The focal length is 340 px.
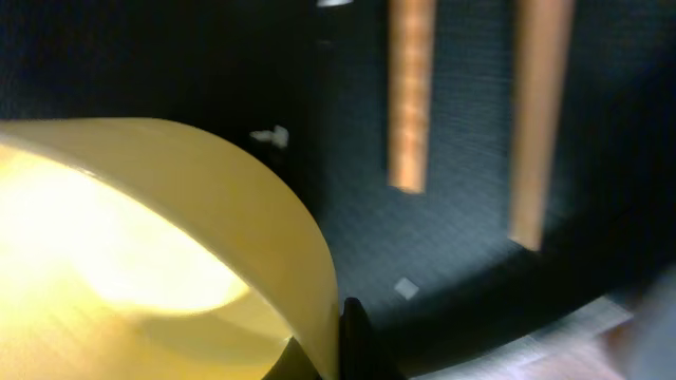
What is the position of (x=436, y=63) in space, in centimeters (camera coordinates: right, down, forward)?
(2.7, -3.3, 9.0)

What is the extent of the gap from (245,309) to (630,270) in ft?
0.39

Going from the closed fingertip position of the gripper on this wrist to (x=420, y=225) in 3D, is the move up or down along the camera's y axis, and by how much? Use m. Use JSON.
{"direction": "up", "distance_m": 0.023}

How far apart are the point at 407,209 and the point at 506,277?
39 millimetres

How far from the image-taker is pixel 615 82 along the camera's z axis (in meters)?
0.09

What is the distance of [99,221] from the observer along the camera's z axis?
0.12 metres

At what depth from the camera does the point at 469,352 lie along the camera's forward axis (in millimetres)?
113

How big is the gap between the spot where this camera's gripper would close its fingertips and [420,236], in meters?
0.04

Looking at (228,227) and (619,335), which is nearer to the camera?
(228,227)

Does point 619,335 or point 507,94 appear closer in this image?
point 507,94

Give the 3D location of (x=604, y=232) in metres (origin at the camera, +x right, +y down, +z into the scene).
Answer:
(0.078, 0.013, 0.098)

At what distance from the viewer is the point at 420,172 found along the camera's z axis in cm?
10.1

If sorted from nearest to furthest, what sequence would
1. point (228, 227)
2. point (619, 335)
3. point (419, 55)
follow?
point (228, 227) < point (419, 55) < point (619, 335)

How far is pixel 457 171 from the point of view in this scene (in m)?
0.10

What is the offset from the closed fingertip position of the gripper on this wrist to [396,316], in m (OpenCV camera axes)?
(0.023, 0.012, 0.030)

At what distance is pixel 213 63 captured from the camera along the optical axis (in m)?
0.10

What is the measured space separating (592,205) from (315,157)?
8.2 cm

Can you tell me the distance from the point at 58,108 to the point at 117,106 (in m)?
0.02

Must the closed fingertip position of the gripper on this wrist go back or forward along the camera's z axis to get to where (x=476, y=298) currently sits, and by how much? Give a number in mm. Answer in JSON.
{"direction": "forward", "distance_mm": 19}

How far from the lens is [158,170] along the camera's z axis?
0.06 metres

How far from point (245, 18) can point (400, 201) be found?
69mm

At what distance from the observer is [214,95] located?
104mm

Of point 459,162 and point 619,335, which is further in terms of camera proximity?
point 619,335

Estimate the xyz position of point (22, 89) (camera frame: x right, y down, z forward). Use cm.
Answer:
(-10.5, -3.4, 11.4)

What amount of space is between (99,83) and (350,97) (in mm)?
81

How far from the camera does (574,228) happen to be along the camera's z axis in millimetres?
100

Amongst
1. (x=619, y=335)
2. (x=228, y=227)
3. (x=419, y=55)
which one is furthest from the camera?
(x=619, y=335)
